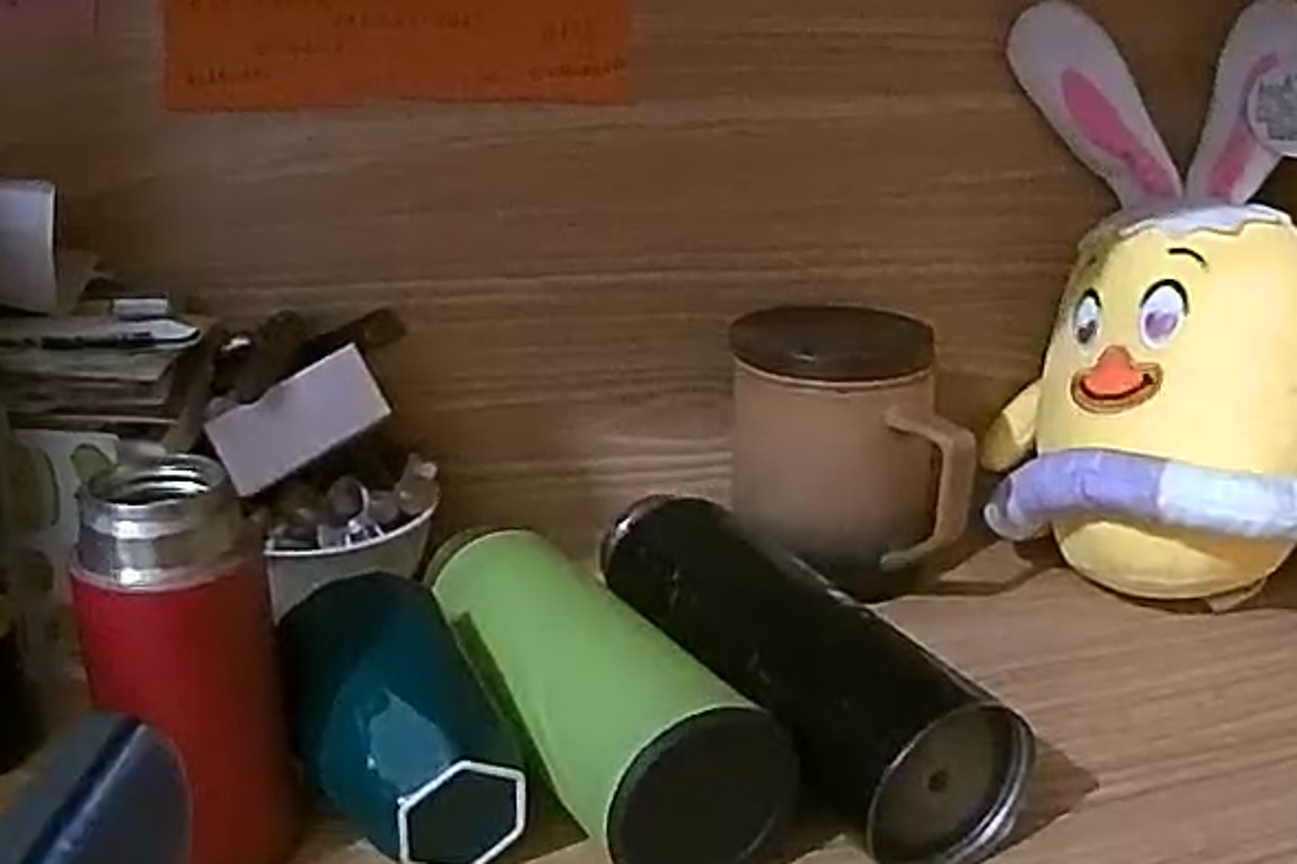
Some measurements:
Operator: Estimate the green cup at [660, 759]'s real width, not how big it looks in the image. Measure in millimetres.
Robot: approx. 58 mm
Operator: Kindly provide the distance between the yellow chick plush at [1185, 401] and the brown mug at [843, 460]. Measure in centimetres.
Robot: approx. 14.6 cm
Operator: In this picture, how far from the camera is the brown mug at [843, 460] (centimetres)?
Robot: approx. 56.6 cm
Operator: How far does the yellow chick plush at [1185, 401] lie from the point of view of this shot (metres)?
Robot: approx. 0.539 m
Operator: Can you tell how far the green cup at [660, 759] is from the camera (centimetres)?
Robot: approx. 37.0 cm
